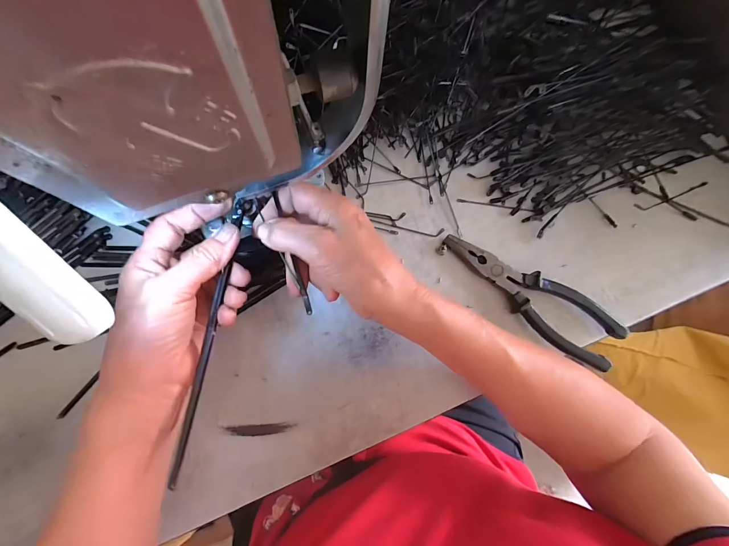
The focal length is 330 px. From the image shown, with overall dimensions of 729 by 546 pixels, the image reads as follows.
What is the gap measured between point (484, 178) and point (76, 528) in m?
0.391

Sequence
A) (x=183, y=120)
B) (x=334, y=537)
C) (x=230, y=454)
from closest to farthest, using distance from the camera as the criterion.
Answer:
(x=183, y=120), (x=334, y=537), (x=230, y=454)

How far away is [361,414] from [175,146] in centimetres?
25.1

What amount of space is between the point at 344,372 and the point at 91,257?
0.800ft

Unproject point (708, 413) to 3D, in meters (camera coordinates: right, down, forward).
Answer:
(0.805, 0.330, 0.774)

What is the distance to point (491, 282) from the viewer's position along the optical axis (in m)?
0.309

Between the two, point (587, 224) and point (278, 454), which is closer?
point (278, 454)

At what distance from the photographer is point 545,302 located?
31.8cm

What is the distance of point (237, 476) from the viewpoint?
0.273m

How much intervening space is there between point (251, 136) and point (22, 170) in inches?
2.70

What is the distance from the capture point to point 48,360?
10.82 inches

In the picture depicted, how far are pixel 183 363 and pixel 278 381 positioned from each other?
0.097 meters

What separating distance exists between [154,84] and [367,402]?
0.268 m

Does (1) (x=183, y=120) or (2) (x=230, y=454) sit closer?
(1) (x=183, y=120)

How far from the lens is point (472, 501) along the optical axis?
24.5 cm

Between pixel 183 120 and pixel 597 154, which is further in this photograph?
pixel 597 154

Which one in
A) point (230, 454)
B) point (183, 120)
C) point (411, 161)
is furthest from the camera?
point (411, 161)

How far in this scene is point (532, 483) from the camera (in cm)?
38.2

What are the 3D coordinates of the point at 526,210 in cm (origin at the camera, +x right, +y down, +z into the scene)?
(16.0, -6.2, 32.6)

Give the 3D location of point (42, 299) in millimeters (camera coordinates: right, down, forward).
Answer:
(-114, 9, 117)

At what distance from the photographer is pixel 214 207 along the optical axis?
0.795 ft

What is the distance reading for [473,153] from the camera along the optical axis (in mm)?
333

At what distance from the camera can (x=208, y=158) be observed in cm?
12.2
